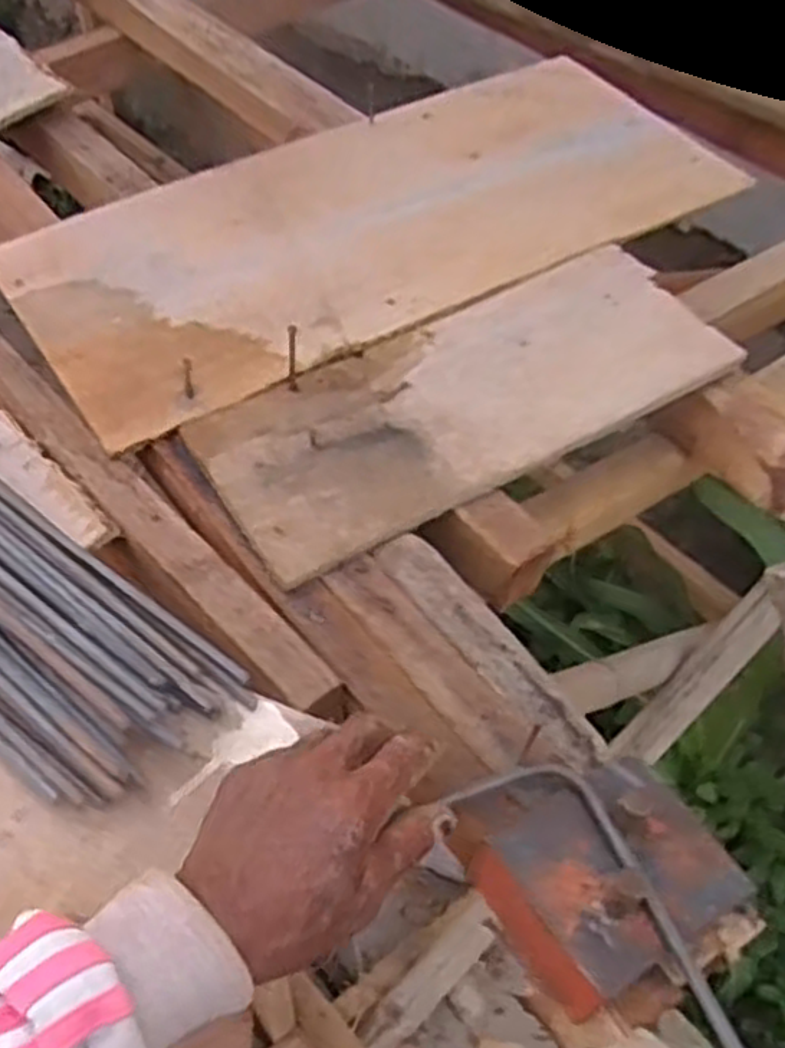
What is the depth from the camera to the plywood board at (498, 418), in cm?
65.8
